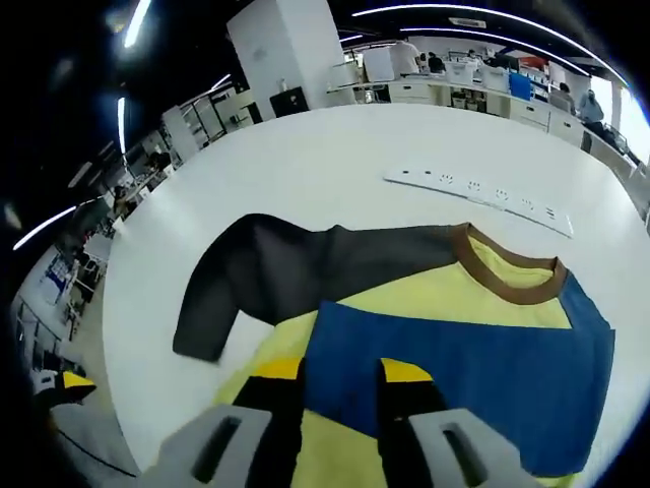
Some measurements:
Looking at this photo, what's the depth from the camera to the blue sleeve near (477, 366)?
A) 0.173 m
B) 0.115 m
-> B) 0.115 m
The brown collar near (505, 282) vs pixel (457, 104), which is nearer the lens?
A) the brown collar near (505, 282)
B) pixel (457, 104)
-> A) the brown collar near (505, 282)
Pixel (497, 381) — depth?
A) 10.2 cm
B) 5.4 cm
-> A) 10.2 cm
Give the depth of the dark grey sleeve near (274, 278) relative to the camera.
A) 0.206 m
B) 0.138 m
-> A) 0.206 m
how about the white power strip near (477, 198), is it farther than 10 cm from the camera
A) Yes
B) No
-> A) Yes
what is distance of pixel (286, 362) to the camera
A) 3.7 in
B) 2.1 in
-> A) 3.7 in
